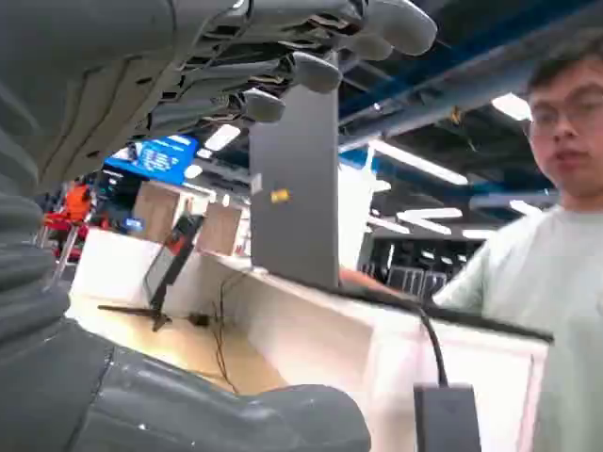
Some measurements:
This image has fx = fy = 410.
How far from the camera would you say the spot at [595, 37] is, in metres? 0.529 m
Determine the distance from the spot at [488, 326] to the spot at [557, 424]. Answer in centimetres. 27.7 cm
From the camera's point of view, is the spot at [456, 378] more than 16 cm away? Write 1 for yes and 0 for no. 1
